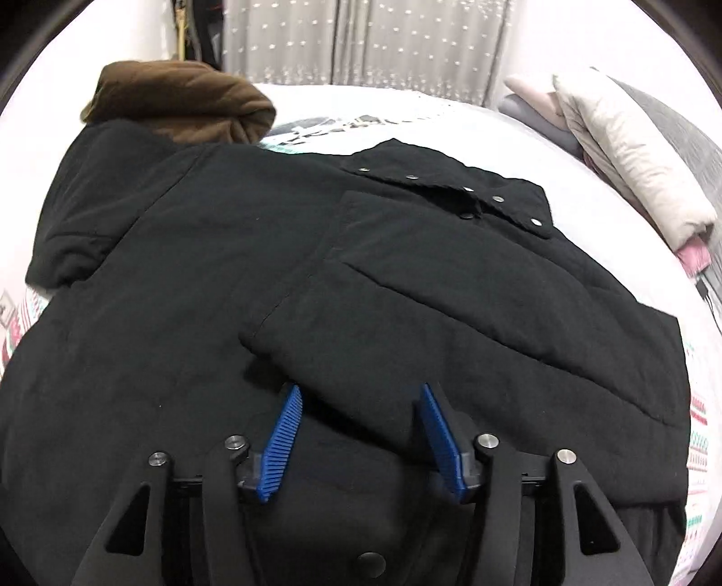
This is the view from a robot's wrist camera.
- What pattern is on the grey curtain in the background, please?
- Rows of small, pale dots
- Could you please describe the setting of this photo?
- It looks like a bedroom, with a garment laid out on a bed.
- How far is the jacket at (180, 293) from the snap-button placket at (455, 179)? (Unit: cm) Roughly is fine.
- My estimate is 25 centimetres.
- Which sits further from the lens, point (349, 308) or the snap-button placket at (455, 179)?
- It's the snap-button placket at (455, 179).
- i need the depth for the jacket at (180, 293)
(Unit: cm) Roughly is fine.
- Roughly 13 centimetres.
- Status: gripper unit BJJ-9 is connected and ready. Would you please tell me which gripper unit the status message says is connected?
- The connected gripper unit is BJJ-9.
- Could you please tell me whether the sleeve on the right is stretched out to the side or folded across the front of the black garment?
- It is folded across the front of the garment.
